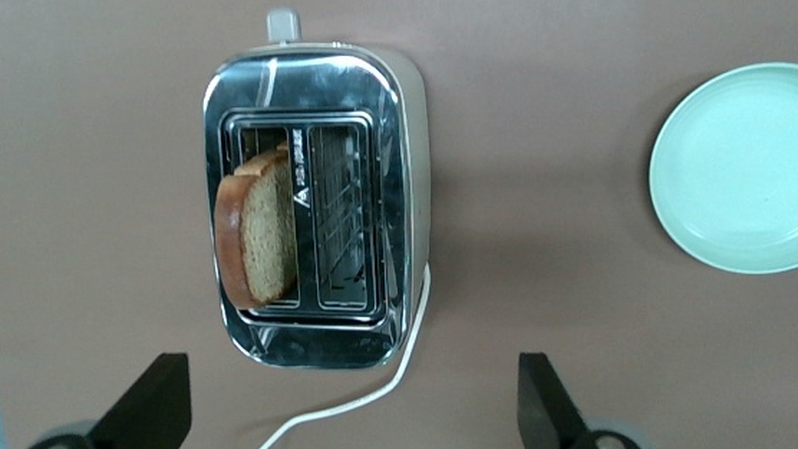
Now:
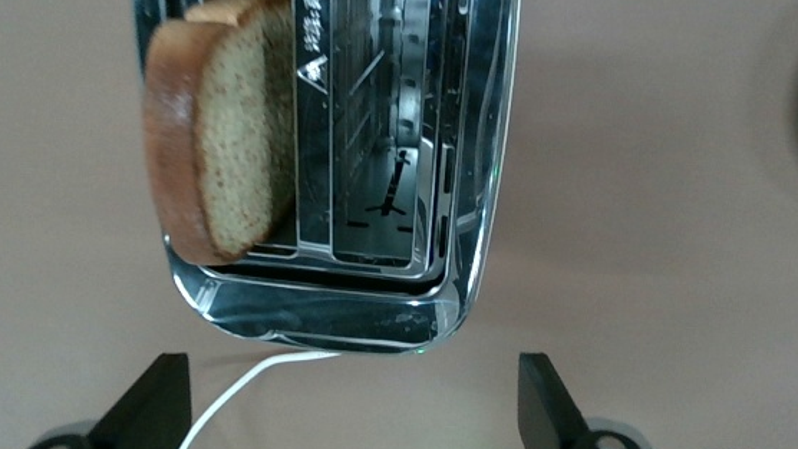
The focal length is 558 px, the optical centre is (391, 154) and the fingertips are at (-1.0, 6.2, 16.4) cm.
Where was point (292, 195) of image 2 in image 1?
[295, 271]
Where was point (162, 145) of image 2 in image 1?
[224, 239]
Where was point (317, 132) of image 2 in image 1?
[306, 229]
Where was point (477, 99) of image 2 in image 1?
[389, 205]
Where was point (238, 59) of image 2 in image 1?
[262, 192]
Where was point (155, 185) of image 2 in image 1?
[220, 261]
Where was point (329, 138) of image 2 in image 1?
[312, 232]
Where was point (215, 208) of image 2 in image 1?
[251, 273]
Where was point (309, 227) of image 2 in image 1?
[305, 286]
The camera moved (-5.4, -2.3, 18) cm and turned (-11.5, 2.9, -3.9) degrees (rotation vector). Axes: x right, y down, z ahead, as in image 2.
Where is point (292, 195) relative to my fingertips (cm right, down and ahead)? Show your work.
Same point in image 1: (295, 271)
Lens distortion: small
With the camera's turn undone = (295, 271) rotated by (11.5, -2.9, 3.9) degrees = (264, 150)
Parallax in y = 150 - 195 = -45 px
Pixels from centre = 150 - 154 = -4 px
Depth = (focal length * move down - pixels from centre * move ahead) / parallax = (558 * (-2.3) - (-4) * 18) / (-45) = (-1283.4 - (-72)) / (-45) = -1211.4 / (-45) = 26.9 cm
Right of the camera = (x - centre x) * depth / focal length = (292 - 391) * 26.9 / 558 = -4.8 cm
Down from the camera = (y - centre y) * depth / focal length = (195 - 154) * 26.9 / 558 = 2.0 cm
From the fingertips = (right, down, depth) - fingertips = (-4.8, 2.0, 26.9) - (-1.0, 6.2, 16.4) = (-3.8, -4.2, 10.5) cm
Between the fingers? no
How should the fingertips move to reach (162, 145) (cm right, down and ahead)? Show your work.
Same point in image 1: (224, 239)
Lens distortion: small
With the camera's turn undone = (224, 239) rotated by (11.5, -2.9, 3.9) degrees = (193, 114)
Parallax in x = 193 - 162 = 31 px
Pixels from centre = 193 - 391 = -198 px
Depth = (focal length * move right - pixels from centre * move ahead) / parallax = (558 * (-5.4) - (-198) * 18) / 31 = (-3013.2 - (-3564)) / 31 = 550.8 / 31 = 17.8 cm
Right of the camera = (x - centre x) * depth / focal length = (162 - 391) * 17.8 / 558 = -7.3 cm
Down from the camera = (y - centre y) * depth / focal length = (145 - 154) * 17.8 / 558 = -0.3 cm
From the fingertips = (right, down, depth) - fingertips = (-7.3, -0.3, 17.8) - (-1.0, 6.2, 16.4) = (-6.3, -6.5, 1.4) cm
Between the fingers? no
